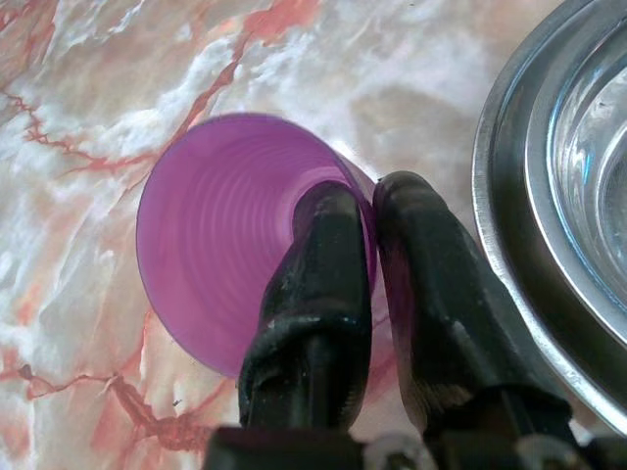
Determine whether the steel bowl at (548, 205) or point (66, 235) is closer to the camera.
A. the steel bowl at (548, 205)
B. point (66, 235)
A
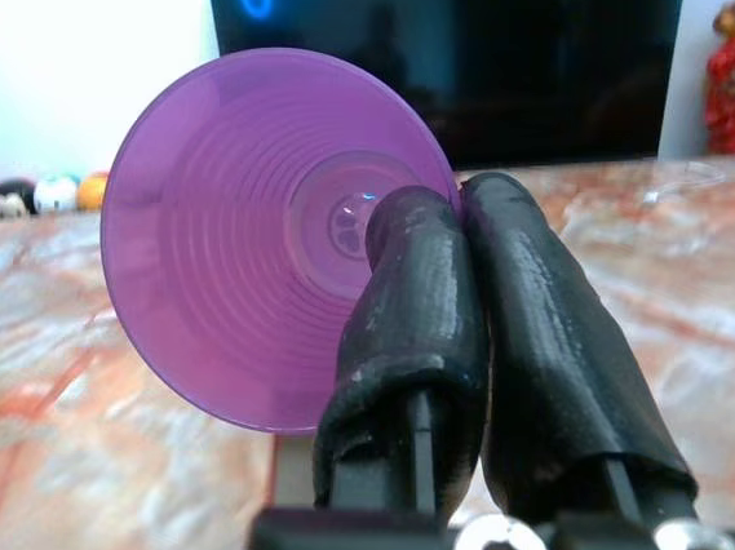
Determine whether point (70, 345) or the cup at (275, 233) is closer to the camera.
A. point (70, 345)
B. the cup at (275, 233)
B
